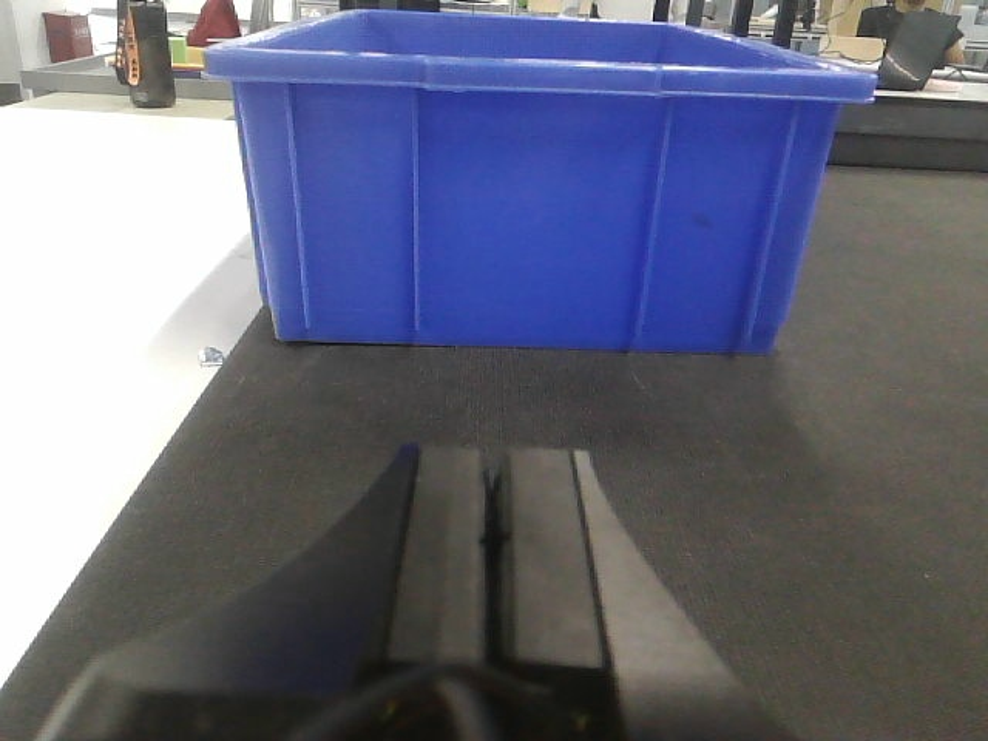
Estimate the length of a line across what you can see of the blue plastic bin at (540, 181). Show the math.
Real size: about 31.9 cm
Edges: (247, 173), (817, 189)
Size in pixels = sqrt((817 - 247)^2 + (189 - 173)^2) = 570 px
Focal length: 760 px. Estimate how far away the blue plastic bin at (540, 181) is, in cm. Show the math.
Depth = focal length * real size / size in pixels = 760 * 31.9 / 570 = 42.5 cm
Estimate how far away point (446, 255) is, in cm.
44.2
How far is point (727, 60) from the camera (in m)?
0.562
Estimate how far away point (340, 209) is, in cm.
42.8
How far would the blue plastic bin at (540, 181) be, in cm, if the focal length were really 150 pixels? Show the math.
Depth = focal length * real size / size in pixels = 150 * 31.9 / 570 = 8.4 cm
